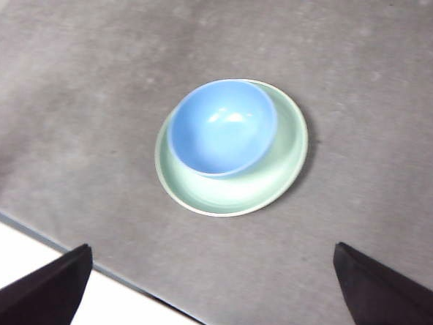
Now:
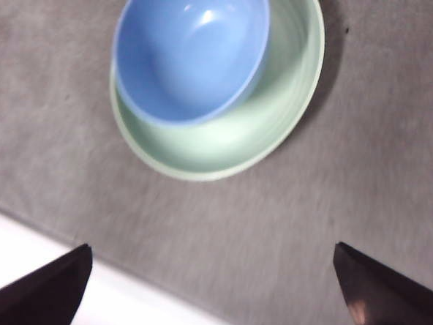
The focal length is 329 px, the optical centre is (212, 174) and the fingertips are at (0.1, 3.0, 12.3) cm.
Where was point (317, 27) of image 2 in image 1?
[301, 136]
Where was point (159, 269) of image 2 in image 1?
[166, 286]
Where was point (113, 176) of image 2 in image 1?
[141, 212]
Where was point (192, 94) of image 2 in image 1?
[215, 161]
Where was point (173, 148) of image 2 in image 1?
[193, 194]
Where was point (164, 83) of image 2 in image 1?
[195, 150]
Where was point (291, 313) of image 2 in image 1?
out of view
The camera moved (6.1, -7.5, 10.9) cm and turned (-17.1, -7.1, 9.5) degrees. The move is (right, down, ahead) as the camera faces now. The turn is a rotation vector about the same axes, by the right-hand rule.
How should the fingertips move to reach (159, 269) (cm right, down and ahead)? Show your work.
In image 1: (166, 286)
Lens distortion: small
Corrected for the turn = (166, 286) rotated by (17.1, 7.1, -9.5) degrees = (219, 186)
Parallax in y = 186 - 269 = -83 px
Pixels from centre = 186 - 174 = 12 px
Depth = (focal length * move down - pixels from centre * move ahead) / parallax = (329 * (-7.5) - 12 * 10.9) / (-83) = (-2467.5 - 130.8) / (-83) = -2598.3 / (-83) = 31.3 cm
Right of the camera = (x - centre x) * depth / focal length = (159 - 212) * 31.3 / 329 = -5.0 cm
Down from the camera = (y - centre y) * depth / focal length = (269 - 174) * 31.3 / 329 = 9.0 cm
From the fingertips = (right, down, depth) - fingertips = (-5.0, 9.0, 31.3) - (0.1, 3.0, 12.3) = (-5.1, 6.0, 19.0) cm
Would the fingertips close on that exact spot? no
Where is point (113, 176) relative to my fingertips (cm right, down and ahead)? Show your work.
In image 1: (141, 212)
Lens distortion: small
Corrected for the turn = (141, 212) rotated by (17.1, 7.1, -9.5) degrees = (182, 121)
Parallax in x = 182 - 113 = 69 px
Pixels from centre = 182 - 212 = -30 px
Depth = (focal length * move right - pixels from centre * move ahead) / parallax = (329 * 6.1 - (-30) * 10.9) / 69 = (2006.9 - (-327)) / 69 = 2333.9 / 69 = 33.8 cm
Right of the camera = (x - centre x) * depth / focal length = (113 - 212) * 33.8 / 329 = -10.2 cm
Down from the camera = (y - centre y) * depth / focal length = (176 - 174) * 33.8 / 329 = 0.2 cm
From the fingertips = (right, down, depth) - fingertips = (-10.2, 0.2, 33.8) - (0.1, 3.0, 12.3) = (-10.3, -2.8, 21.5) cm
Would the fingertips close on that exact spot? no
